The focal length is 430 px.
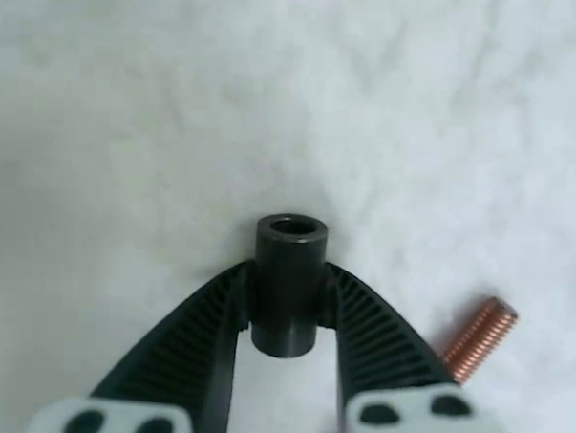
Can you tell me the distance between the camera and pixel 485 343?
0.427 feet

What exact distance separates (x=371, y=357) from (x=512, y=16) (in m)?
0.087

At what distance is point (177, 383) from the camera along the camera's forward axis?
8.6 cm

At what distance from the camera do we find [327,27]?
0.105 m

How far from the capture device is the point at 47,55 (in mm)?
112

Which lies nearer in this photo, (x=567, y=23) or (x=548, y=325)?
(x=567, y=23)

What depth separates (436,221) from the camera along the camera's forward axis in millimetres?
124

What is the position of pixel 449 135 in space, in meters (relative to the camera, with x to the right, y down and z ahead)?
(0.043, -0.022, 0.115)

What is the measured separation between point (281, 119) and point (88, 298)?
3.21 inches

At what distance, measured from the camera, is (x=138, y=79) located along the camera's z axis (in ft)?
0.374

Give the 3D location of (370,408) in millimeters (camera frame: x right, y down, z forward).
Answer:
(15, 34, 77)

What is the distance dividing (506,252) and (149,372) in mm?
102

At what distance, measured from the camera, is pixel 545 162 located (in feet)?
0.381

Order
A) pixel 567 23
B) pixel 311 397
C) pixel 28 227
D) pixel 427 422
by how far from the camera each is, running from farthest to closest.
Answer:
pixel 311 397 → pixel 28 227 → pixel 567 23 → pixel 427 422

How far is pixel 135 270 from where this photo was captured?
0.433ft

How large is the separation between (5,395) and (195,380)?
0.357ft

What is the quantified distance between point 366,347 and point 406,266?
0.042m

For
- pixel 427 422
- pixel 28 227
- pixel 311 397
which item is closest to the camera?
pixel 427 422

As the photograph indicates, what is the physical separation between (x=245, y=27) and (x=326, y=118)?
1.17 inches

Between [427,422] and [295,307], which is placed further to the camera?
[295,307]

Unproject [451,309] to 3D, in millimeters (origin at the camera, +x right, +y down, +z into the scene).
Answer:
(51, 29, 134)

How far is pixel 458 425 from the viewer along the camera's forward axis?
0.240 ft

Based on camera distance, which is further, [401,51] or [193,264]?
[193,264]
